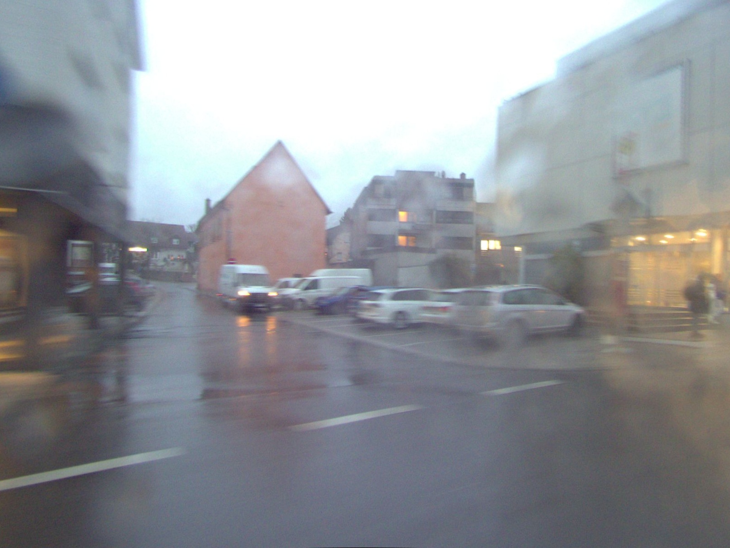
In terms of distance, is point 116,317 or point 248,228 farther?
point 248,228

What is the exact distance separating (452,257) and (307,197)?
588 inches

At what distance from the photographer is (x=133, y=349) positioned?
10.3 m

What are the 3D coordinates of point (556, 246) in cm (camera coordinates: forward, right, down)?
(2150, 920, -126)

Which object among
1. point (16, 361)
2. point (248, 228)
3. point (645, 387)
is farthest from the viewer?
point (248, 228)

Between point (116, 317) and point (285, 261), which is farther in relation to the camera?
point (285, 261)

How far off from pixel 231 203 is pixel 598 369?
31.0 meters

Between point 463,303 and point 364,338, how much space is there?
3.13m

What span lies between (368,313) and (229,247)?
21.4m

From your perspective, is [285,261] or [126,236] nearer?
[126,236]

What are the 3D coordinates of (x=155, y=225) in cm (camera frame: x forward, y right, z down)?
(4996, -2325, -520)

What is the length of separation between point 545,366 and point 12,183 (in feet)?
32.5

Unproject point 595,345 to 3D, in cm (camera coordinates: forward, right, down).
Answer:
(1025, 528, 158)

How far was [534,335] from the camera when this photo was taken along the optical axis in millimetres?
12768

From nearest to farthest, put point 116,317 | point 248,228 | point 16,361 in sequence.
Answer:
point 16,361, point 116,317, point 248,228

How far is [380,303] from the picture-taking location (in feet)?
53.2

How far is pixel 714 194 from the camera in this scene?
16.3 meters

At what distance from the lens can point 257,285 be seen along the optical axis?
24923 mm

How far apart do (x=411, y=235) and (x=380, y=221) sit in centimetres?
432

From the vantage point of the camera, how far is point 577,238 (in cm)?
2126

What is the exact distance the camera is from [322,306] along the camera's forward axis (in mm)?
23533

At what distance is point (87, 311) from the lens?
1245cm

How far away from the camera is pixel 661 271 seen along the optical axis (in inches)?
677
